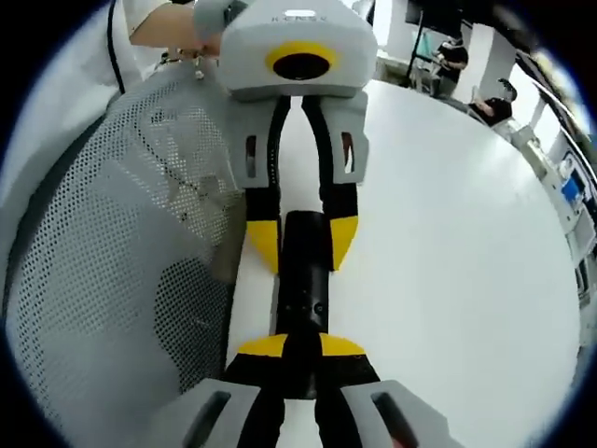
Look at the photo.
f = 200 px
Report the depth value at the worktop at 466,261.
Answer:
16.6 cm
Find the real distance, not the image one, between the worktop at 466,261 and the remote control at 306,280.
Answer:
18.8 cm
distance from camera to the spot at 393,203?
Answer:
20.2 cm
